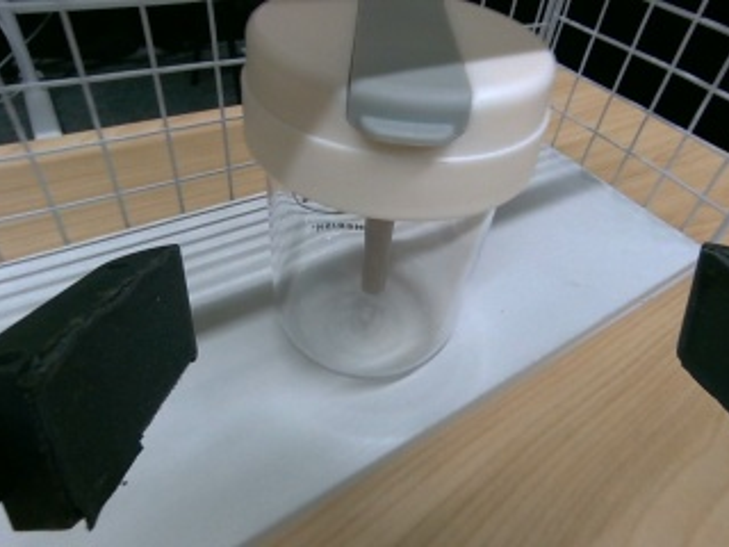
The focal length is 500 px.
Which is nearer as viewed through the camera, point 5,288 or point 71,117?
point 5,288

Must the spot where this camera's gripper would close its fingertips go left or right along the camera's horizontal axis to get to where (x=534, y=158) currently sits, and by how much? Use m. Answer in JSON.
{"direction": "right", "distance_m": 0.025}

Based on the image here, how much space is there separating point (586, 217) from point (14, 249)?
0.951ft

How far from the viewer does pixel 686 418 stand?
203mm

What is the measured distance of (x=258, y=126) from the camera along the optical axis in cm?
12.1

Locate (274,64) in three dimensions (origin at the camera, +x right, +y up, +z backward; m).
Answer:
(-0.019, 0.046, -0.110)

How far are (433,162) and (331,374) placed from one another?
10.4 centimetres

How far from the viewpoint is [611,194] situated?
29.5 cm

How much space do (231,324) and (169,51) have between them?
2.06 metres

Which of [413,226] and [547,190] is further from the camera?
[547,190]

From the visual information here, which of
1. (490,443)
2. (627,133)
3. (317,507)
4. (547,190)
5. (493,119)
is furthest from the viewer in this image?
(627,133)

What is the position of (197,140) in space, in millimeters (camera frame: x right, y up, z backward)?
(-104, 84, -319)

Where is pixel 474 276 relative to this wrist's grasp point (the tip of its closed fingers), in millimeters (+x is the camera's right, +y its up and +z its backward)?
(34, 0, -120)

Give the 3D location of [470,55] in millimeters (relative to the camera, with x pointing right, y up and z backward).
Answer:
(25, 51, -114)

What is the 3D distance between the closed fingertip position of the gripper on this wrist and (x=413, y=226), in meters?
0.02

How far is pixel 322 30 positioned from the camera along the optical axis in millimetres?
119

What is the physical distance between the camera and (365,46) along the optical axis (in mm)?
111

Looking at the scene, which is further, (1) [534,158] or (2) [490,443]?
(2) [490,443]

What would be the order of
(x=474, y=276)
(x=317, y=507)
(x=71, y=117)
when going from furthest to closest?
(x=71, y=117), (x=474, y=276), (x=317, y=507)

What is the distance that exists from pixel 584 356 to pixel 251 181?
19.9 centimetres

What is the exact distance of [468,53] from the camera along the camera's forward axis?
0.376 feet

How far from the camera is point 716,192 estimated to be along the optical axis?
0.34 meters

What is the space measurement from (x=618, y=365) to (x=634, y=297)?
36 mm

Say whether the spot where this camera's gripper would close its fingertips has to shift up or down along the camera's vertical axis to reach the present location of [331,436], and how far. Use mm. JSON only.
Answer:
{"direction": "down", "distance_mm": 53}

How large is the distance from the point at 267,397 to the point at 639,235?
8.63 inches

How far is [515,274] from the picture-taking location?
234 mm

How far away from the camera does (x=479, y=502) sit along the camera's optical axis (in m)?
0.17
